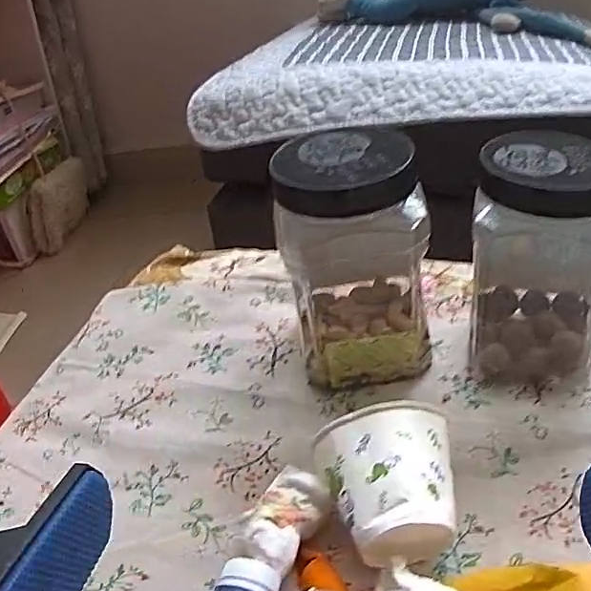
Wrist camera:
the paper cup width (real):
6.6 cm.
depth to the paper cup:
31.2 cm.
